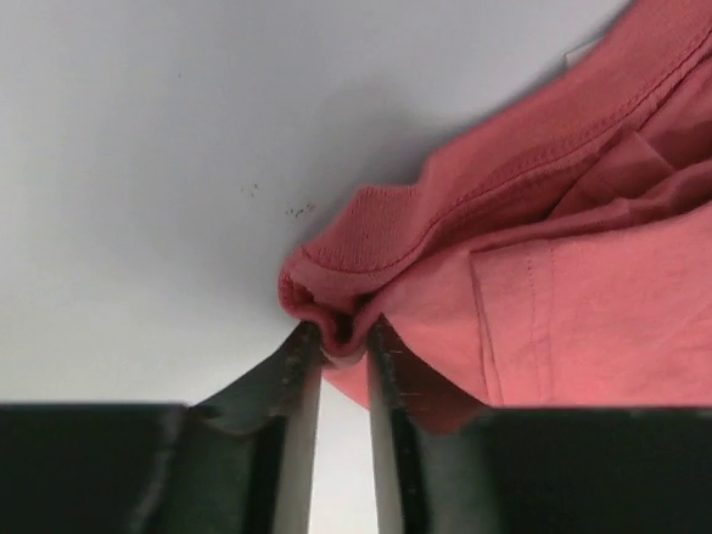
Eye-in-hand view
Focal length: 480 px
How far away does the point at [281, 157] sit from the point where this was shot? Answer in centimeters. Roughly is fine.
12

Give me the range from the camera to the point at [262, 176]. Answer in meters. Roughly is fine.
0.12

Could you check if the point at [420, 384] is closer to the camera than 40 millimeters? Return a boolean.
false

